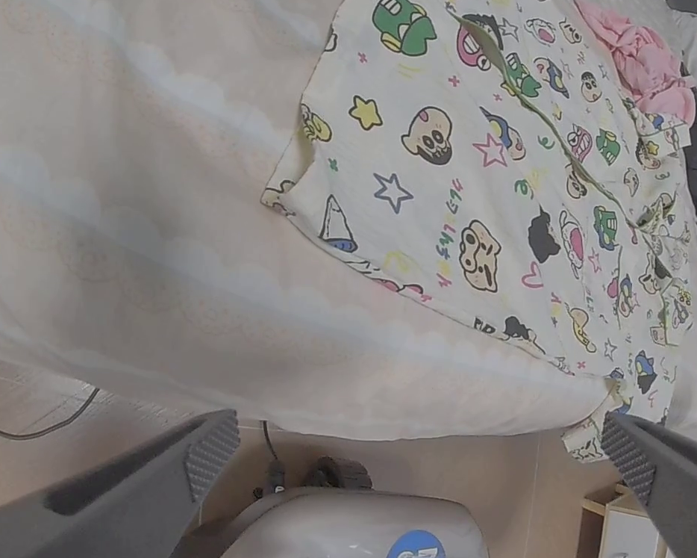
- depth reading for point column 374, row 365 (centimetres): 21.6
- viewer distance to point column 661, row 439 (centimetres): 6.4
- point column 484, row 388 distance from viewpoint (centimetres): 25.8
